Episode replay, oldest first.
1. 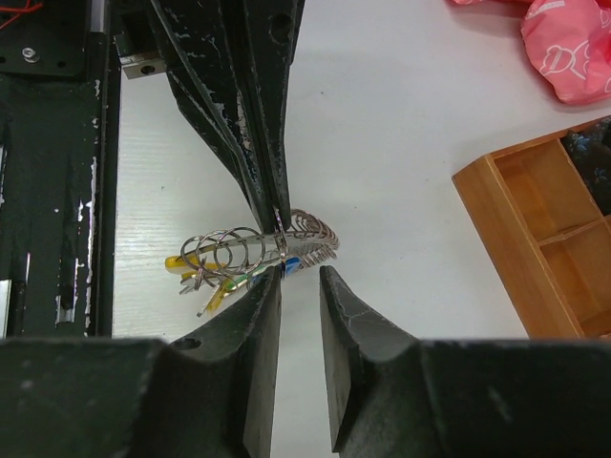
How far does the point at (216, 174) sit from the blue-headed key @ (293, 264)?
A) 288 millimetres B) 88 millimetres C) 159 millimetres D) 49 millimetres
C
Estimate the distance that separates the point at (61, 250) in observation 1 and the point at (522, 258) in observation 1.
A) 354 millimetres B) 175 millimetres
A
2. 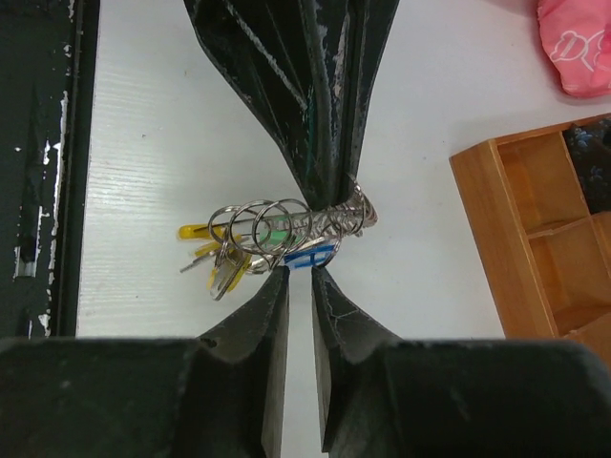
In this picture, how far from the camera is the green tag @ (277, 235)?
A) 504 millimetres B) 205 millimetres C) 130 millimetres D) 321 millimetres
C
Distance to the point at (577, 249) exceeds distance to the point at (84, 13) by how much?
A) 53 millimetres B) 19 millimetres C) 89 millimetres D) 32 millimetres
C
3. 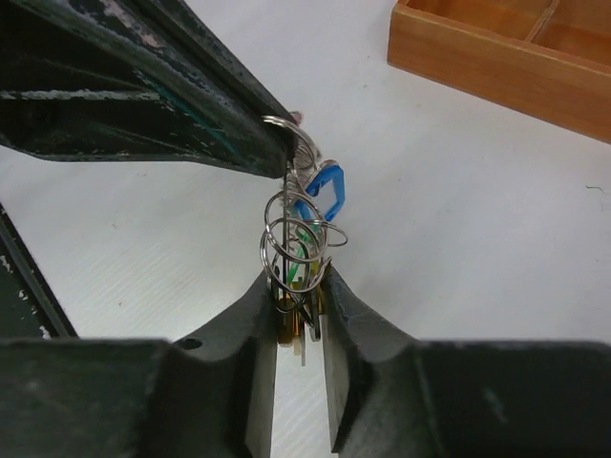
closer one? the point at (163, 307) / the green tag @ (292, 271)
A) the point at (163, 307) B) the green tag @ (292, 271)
B
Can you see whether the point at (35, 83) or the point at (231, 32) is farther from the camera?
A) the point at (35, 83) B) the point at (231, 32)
B
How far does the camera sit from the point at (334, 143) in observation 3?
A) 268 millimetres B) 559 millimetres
A
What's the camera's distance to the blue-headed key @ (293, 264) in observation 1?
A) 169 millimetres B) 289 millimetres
A
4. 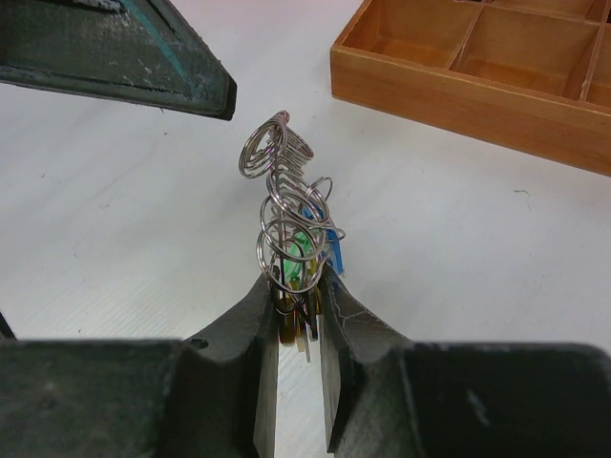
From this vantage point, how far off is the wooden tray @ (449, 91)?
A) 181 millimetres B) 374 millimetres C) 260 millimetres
C
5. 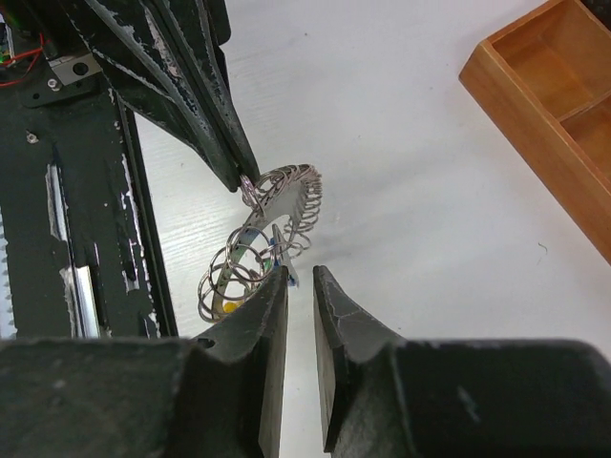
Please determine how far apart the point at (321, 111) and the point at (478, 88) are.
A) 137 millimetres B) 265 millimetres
A
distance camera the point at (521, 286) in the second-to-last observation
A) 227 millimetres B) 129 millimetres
A
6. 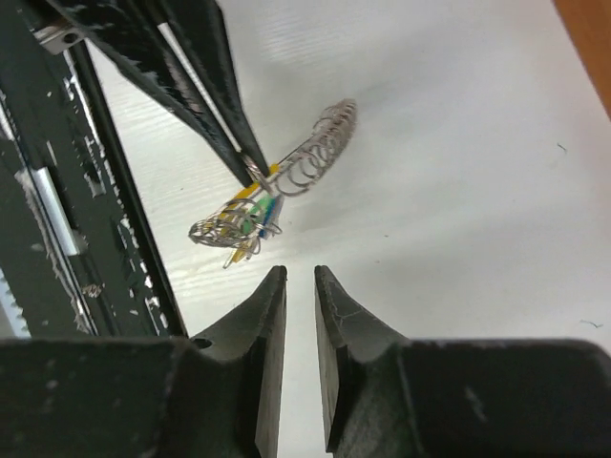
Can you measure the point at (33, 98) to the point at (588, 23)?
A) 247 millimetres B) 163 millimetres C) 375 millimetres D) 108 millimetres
C
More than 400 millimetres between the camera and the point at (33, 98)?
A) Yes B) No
B
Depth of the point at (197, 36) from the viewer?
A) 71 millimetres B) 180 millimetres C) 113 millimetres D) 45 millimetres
C
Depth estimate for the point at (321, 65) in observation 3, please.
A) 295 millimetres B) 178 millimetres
A
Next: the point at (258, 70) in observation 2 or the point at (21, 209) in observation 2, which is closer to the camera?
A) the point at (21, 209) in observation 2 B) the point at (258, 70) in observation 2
B
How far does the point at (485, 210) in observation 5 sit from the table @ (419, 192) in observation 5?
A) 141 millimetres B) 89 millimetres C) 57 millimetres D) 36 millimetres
C
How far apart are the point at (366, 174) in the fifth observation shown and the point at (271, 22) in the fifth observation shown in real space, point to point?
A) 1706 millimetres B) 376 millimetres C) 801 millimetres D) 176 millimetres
D
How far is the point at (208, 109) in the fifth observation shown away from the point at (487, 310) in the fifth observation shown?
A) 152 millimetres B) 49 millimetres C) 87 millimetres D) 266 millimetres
D
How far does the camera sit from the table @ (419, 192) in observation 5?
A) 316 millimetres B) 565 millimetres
A
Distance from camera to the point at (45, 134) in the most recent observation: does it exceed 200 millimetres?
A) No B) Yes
B
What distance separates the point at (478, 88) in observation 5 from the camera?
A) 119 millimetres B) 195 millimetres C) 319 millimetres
C
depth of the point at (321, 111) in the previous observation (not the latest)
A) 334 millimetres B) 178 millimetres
A
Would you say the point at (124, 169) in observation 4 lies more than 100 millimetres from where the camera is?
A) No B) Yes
B
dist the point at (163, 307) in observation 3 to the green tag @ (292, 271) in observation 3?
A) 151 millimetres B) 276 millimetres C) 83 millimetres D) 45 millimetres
A
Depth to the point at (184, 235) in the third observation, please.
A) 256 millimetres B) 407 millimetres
A
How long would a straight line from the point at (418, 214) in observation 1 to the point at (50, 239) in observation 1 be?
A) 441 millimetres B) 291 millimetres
B
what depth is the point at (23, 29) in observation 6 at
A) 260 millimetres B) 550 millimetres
A
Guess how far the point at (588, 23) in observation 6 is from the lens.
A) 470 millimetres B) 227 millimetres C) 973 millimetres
B
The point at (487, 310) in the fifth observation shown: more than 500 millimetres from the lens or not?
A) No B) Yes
A
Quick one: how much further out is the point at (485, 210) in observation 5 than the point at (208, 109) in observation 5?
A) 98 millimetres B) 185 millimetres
B
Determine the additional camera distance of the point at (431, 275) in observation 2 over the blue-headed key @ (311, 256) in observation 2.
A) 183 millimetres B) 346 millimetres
A
